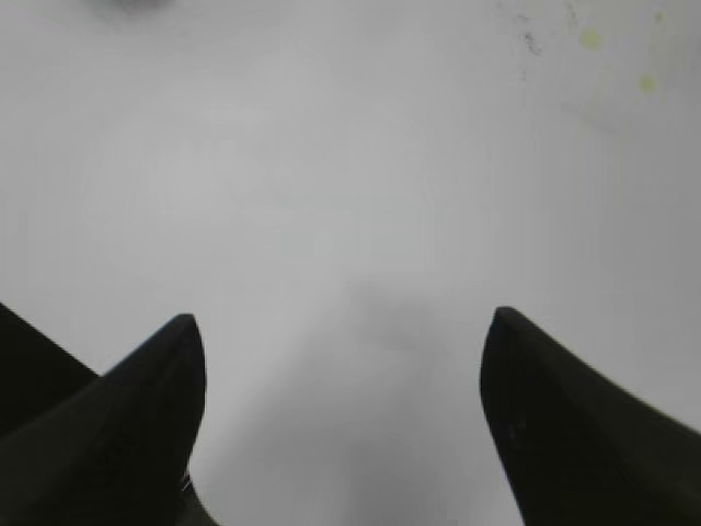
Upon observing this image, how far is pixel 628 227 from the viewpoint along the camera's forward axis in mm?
282

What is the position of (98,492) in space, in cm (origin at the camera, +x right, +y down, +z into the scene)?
(-3.3, 3.2, 7.0)

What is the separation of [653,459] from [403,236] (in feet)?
0.676

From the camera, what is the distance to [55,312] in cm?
25.7

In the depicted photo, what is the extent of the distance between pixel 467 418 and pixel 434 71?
0.176 m

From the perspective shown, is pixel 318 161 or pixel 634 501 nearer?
pixel 634 501

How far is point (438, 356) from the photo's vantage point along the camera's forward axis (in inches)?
10.72

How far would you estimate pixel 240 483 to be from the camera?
0.858ft

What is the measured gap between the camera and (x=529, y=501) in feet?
0.328

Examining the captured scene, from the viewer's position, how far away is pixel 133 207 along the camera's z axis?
0.260 m

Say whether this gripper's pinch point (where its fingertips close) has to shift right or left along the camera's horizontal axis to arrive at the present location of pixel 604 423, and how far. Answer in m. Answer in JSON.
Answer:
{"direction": "right", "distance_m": 0.037}

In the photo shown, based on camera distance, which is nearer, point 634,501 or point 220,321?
point 634,501

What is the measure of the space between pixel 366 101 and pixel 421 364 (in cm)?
13.5

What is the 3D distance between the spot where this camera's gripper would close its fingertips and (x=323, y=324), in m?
0.147

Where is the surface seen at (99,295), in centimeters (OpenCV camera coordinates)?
(-12.1, 2.5, 25.9)

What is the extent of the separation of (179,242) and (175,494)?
0.172 m

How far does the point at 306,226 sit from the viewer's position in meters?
0.267

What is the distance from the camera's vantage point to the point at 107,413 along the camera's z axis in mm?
79

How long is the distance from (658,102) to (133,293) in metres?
0.284

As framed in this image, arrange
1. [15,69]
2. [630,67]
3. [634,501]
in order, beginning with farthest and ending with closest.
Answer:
[630,67], [15,69], [634,501]

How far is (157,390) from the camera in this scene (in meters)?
0.092

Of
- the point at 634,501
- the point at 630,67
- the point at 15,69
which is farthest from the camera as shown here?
the point at 630,67

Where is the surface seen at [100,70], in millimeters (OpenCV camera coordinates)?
(-121, -83, 260)

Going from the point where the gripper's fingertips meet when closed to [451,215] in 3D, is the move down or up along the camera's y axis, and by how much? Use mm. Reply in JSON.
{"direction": "up", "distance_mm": 40}

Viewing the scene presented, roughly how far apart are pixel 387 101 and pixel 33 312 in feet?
0.652

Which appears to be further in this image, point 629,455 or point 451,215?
point 451,215

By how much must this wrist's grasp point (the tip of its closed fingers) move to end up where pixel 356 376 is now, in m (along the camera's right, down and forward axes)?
(0.003, 0.041, 0.147)
